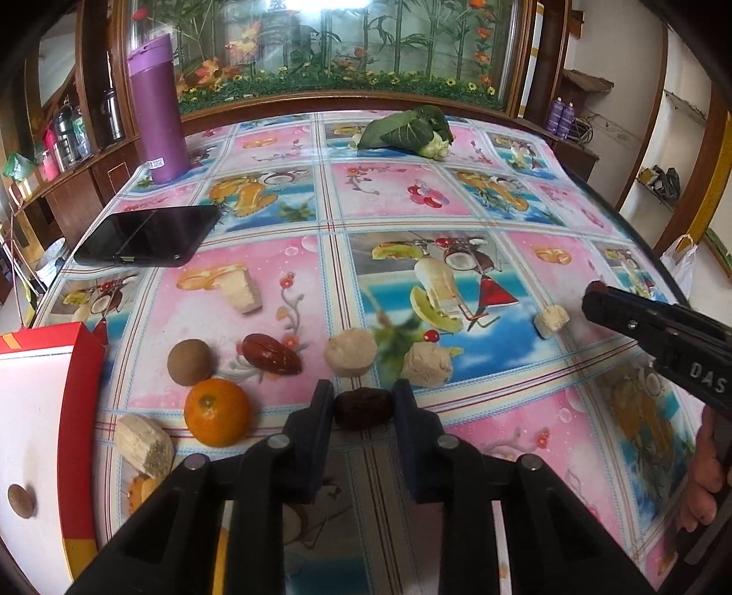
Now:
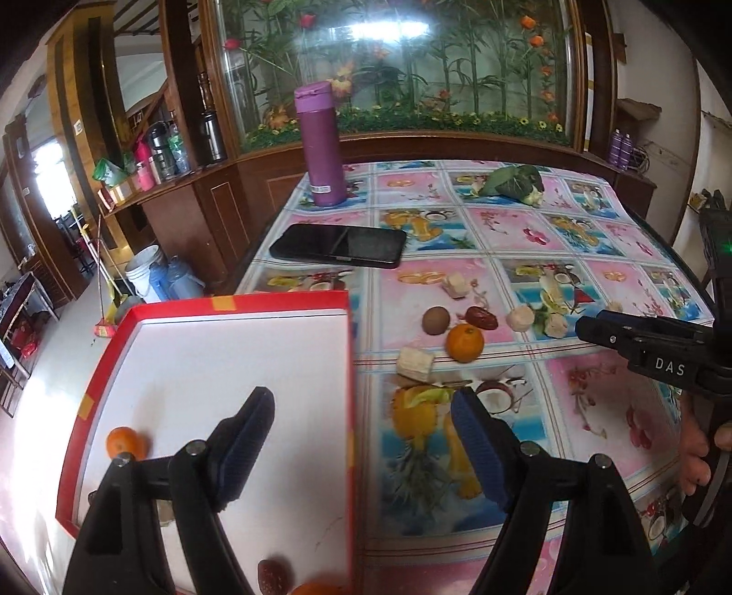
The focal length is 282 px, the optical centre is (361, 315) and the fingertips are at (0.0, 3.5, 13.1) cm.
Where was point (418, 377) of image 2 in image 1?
[142, 468]
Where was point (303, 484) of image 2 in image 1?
out of view
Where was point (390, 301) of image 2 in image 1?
[156, 323]
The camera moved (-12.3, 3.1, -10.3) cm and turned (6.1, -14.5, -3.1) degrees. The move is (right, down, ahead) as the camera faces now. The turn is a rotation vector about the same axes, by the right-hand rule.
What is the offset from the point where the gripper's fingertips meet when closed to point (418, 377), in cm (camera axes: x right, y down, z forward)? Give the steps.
Match in image 1: (142, 468)
Lens distortion: too large to triangulate
Estimated depth ≈ 20.3 cm
Right of the camera ≈ 4.2 cm
Down from the camera ≈ 4.6 cm
Offset = (right, down, depth) - fingertips = (4.2, 4.6, 20.3) - (0.0, 3.5, 13.1) = (4.2, 1.1, 7.2) cm
Would the fingertips close on that exact spot? no
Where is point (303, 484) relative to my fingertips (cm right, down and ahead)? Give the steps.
Match in image 1: out of view, so can't triangulate
Estimated depth ≈ 15.6 cm
Right of the camera ≈ -3.8 cm
Down from the camera ≈ 11.0 cm
Offset = (right, down, depth) - fingertips = (-3.8, 11.0, 15.6) - (0.0, 3.5, 13.1) = (-3.8, 7.5, 2.5) cm
Would the fingertips close on that exact spot? no
